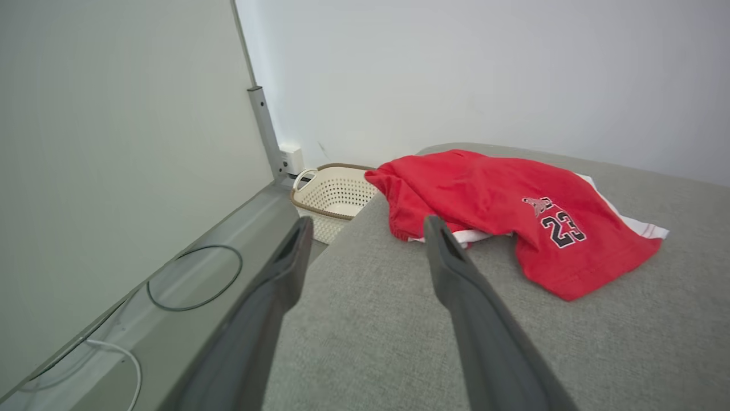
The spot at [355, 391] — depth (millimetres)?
The spot at [355, 391] sits about 181 mm away.

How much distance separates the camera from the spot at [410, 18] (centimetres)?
That's 53.5 cm.

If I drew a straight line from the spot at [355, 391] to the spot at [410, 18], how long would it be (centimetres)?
That's roughly 63.1 cm.

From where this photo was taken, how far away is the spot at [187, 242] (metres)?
0.650 m.

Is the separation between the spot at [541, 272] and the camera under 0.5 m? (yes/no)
yes

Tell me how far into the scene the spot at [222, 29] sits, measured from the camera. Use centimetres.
About 63.1 cm.

